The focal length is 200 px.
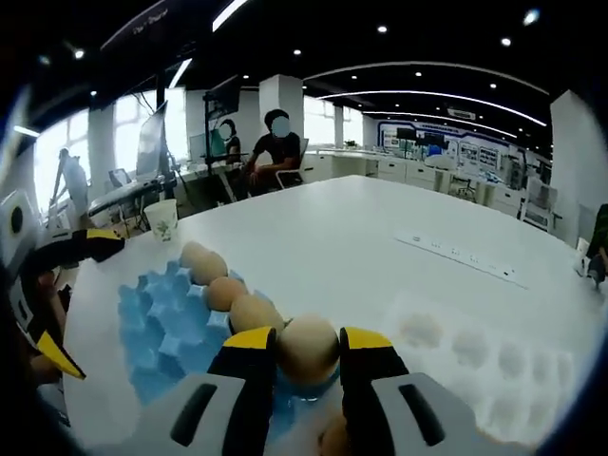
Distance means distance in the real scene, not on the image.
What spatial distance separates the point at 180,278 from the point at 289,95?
4702mm

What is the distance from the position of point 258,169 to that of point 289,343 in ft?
6.65

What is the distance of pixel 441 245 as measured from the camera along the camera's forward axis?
0.33m

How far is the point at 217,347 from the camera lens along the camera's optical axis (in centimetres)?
12.8

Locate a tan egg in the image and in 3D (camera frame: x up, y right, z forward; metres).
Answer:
[308,348], at (-0.058, 0.000, 0.092)

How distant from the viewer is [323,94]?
509.2 cm

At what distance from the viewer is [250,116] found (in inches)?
175.36

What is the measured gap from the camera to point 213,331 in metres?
0.13

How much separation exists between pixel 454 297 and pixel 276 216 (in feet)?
1.33

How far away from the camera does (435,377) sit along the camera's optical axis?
0.303 ft

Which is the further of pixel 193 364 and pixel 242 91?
pixel 242 91

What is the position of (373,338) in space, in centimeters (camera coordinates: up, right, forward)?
(-5.2, 3.3, 8.8)

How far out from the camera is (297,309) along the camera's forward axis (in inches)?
8.37

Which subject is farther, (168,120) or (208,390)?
(168,120)

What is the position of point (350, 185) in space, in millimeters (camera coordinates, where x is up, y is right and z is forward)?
(197, 168, 762)

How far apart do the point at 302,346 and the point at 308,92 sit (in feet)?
21.93

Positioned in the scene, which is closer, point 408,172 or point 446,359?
point 446,359

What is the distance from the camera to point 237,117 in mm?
4241
